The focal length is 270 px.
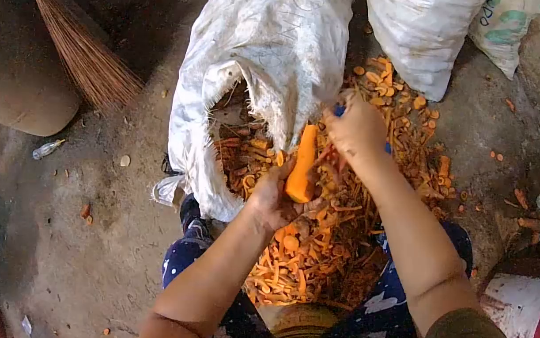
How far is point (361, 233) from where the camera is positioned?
714mm

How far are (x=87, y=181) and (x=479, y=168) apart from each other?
159.8cm

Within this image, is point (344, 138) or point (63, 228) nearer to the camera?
point (344, 138)

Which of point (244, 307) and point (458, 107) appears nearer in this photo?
point (244, 307)

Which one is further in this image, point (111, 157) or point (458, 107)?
point (111, 157)

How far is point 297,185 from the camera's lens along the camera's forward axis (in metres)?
0.37

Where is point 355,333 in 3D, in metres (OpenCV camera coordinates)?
(0.153, 0.288, 0.397)

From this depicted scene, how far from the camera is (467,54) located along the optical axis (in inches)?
35.57

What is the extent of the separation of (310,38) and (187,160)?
562 millimetres

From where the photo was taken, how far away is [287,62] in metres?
0.80

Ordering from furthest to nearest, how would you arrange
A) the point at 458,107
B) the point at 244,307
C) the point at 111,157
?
the point at 111,157 > the point at 458,107 > the point at 244,307

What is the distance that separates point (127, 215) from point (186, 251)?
650 millimetres

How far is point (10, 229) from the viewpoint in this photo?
0.98m

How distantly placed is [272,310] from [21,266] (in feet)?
4.54

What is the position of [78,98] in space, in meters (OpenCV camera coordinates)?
(-0.904, -0.330, 1.022)

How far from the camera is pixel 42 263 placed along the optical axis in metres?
0.93

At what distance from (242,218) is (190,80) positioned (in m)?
0.66

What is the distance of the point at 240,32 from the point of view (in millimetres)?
813

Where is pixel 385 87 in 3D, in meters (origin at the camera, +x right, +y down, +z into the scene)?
(0.426, -0.293, 0.904)

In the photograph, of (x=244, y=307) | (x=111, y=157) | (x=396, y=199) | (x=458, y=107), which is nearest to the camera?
(x=396, y=199)

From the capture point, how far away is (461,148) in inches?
32.93

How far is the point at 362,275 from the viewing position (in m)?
0.76

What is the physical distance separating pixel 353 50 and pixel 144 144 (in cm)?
90.1
